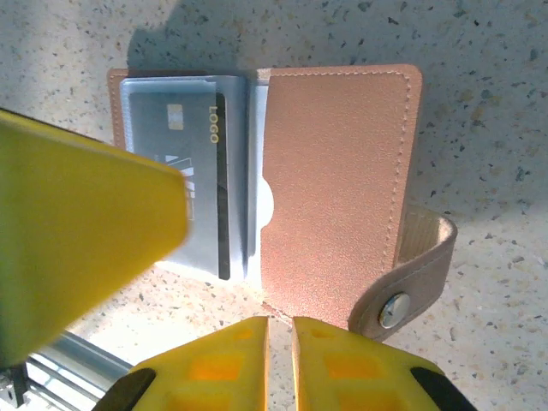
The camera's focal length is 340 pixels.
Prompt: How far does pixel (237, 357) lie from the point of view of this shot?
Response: approx. 2.7 inches

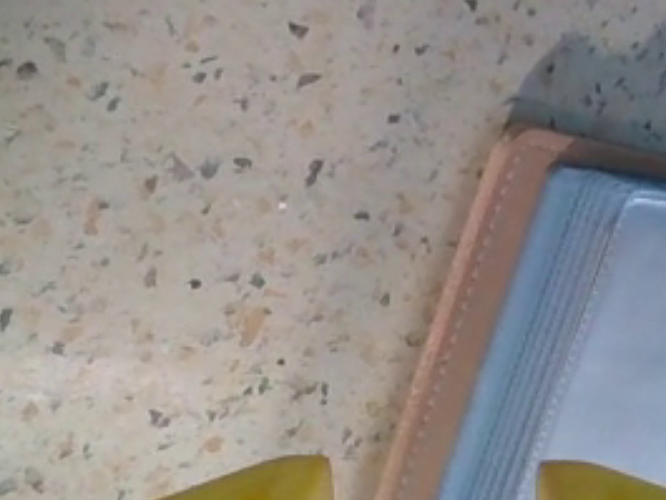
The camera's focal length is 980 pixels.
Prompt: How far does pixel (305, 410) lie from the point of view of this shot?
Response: approx. 6.4 inches

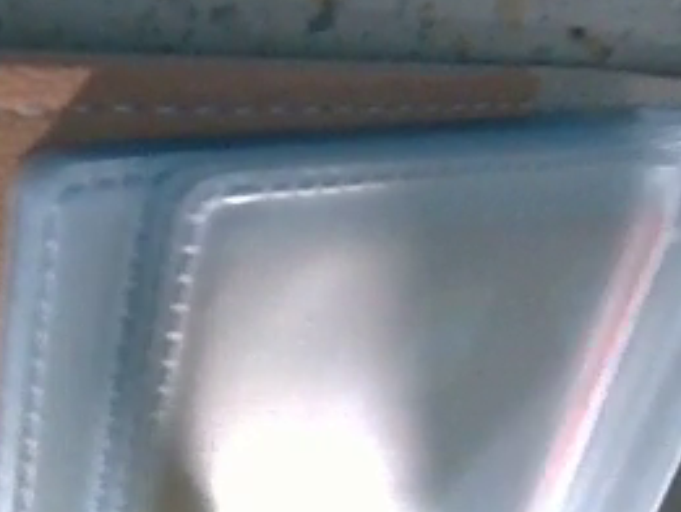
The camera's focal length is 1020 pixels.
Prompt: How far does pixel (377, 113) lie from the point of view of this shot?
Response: approx. 3.1 inches

